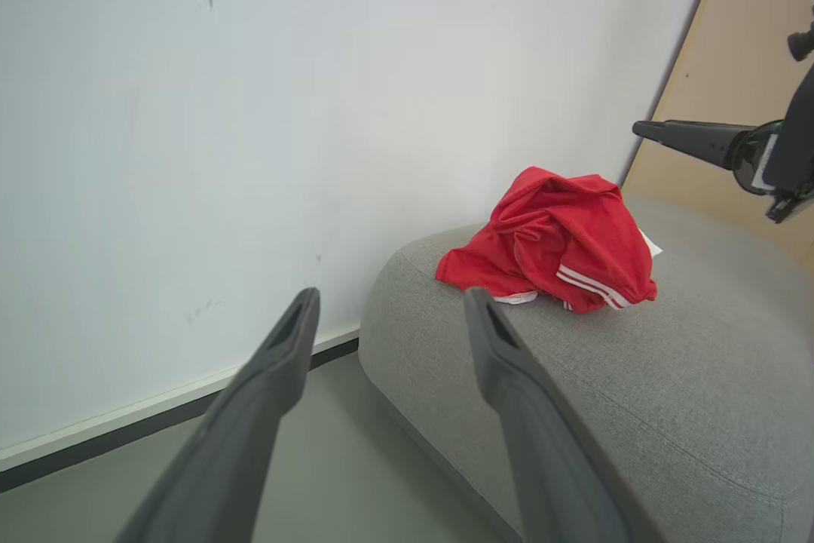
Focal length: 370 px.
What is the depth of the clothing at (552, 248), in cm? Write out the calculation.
Real span ~ 12.8 cm
Endpoints: (544, 292), (565, 178)
Span in pixels = sqrt((565 - 544)**2 + (292 - 178)**2) = 116 px
Distance = focal length * real span / span in pixels = 370 * 12.8 / 116 = 40.8 cm
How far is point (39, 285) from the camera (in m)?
0.394
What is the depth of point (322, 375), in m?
0.742
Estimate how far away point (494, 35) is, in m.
0.643
